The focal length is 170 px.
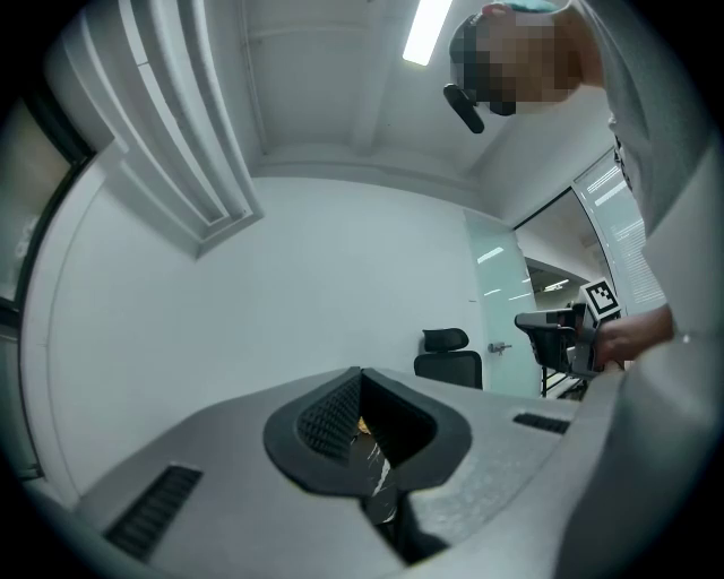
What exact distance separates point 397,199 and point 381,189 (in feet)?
0.620

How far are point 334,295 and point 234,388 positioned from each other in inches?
36.39

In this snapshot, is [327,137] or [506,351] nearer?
[506,351]

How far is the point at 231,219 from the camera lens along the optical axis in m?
1.200

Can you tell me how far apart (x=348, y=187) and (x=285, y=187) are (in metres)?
0.595

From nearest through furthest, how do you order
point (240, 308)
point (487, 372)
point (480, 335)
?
1. point (240, 308)
2. point (487, 372)
3. point (480, 335)

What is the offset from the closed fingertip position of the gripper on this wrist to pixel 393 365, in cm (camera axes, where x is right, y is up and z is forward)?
(21.1, -47.6, 98.3)

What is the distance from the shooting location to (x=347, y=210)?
4.589ft

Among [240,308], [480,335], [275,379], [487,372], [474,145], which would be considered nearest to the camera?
[275,379]

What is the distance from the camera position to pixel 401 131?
1.682m

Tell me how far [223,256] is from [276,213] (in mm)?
552

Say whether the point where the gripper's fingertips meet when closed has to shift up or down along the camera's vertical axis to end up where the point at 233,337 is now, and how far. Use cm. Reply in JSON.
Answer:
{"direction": "down", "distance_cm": 27.7}

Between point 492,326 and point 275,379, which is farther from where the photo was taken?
point 492,326

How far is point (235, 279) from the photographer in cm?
107.7

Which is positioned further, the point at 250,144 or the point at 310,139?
the point at 310,139

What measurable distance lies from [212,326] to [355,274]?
1.097m

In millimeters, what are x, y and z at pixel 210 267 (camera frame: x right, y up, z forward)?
(-1151, 160, 1064)

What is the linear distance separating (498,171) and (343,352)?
310.3 centimetres

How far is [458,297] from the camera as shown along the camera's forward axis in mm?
1335

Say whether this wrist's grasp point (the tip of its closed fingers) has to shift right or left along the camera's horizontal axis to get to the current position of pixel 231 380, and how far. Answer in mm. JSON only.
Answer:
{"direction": "left", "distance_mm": 852}

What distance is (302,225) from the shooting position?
1285 mm

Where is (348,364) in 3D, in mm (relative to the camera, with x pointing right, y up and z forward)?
(-76, -497, 1050)

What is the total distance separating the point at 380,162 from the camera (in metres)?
1.843

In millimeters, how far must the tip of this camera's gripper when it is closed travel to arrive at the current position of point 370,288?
1118

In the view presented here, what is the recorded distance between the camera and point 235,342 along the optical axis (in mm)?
959

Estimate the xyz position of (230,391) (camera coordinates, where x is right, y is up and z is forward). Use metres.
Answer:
(-0.851, -0.678, 0.853)

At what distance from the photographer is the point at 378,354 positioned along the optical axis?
1101 mm
